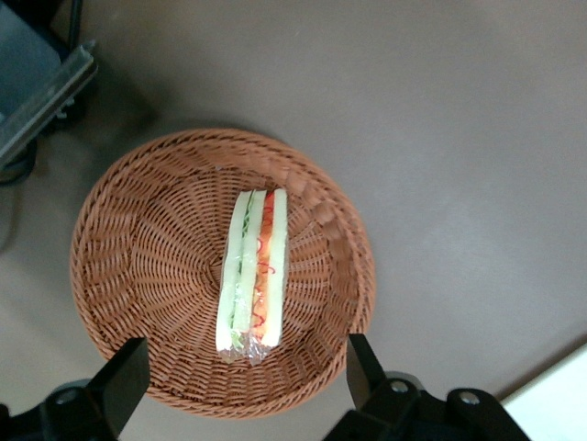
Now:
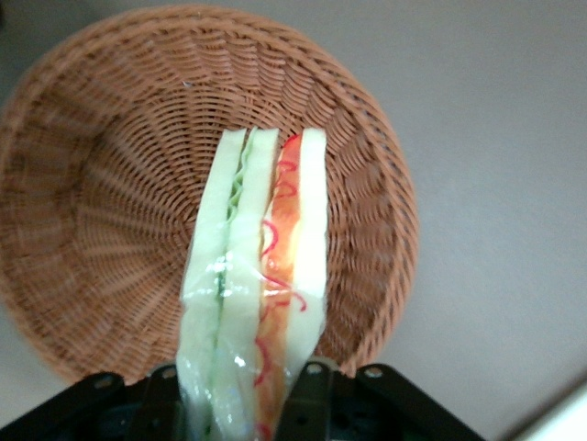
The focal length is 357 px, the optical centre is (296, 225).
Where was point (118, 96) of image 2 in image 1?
[169, 175]
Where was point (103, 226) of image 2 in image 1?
[149, 263]
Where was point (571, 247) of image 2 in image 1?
[495, 299]
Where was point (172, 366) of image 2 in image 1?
on the gripper
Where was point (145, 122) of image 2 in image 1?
[186, 192]
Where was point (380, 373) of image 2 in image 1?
on the gripper
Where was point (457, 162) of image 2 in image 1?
[413, 232]
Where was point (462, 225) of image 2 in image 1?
[415, 278]
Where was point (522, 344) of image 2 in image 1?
[455, 367]
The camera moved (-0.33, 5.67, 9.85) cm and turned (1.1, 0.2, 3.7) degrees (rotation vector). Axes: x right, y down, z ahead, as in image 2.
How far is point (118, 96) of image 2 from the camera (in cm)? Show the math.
In image 1: (169, 175)
Lens distortion: small
With the camera's turn undone = (169, 175) rotated by (-1.1, -0.2, -3.7) degrees = (165, 190)
Parallax in y = 190 - 96 = 94 px
Pixels from centre = 190 - 225 = -35 px
Depth = (focal length × move down - pixels from centre × move ahead) / parallax = (357 × 5.67 - (-35) × 9.85) / 94 = (2024.19 - (-344.75)) / 94 = 2368.94 / 94 = 25.2 cm
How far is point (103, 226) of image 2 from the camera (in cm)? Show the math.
In image 1: (149, 263)
Lens distortion: small
With the camera's turn undone = (149, 263) rotated by (-1.1, -0.2, -3.7) degrees = (150, 279)
Parallax in y = 279 - 226 = 53 px
Pixels from centre = 279 - 225 = 54 px
Depth = (focal length × move down - pixels from centre × move ahead) / parallax = (357 × 5.67 - 54 × 9.85) / 53 = (2024.19 - 531.9) / 53 = 1492.29 / 53 = 28.2 cm
